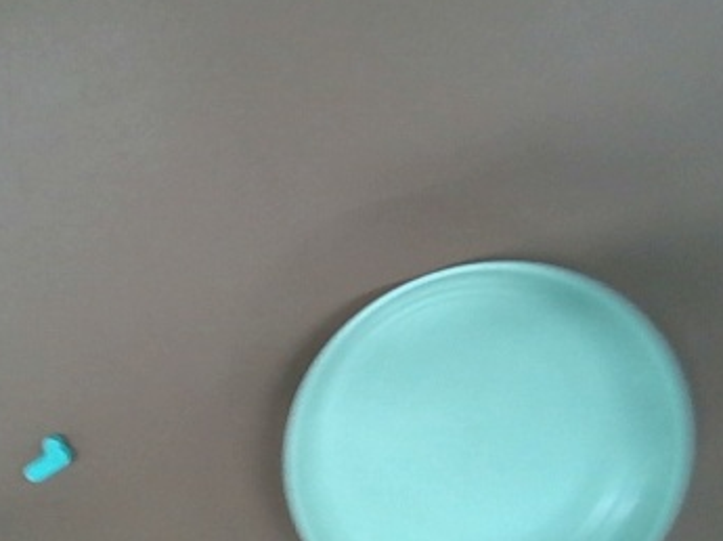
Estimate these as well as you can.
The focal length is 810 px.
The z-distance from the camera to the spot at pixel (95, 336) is 39.9 cm.
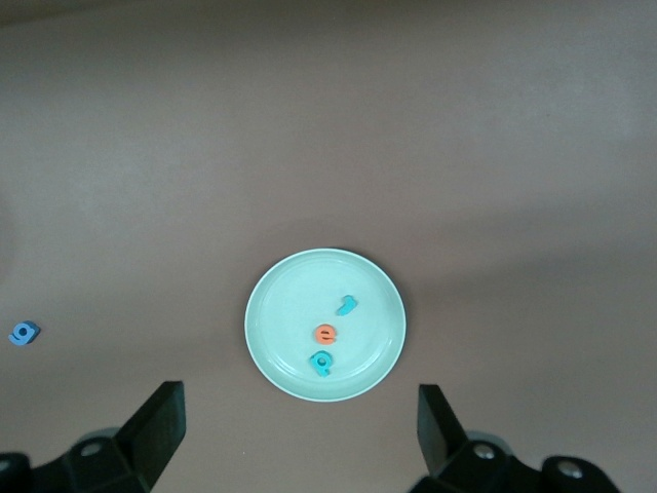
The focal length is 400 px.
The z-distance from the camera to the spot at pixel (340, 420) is 53.4 cm.
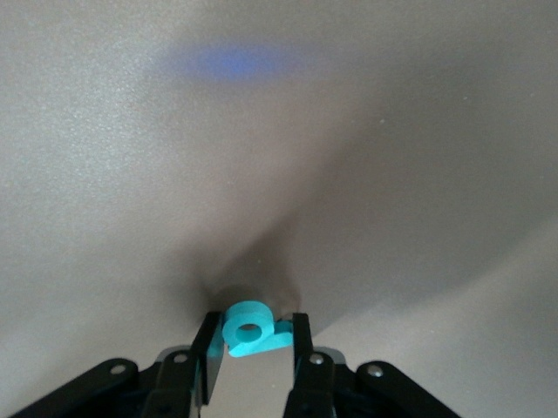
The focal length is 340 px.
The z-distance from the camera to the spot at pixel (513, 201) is 14.6 cm.
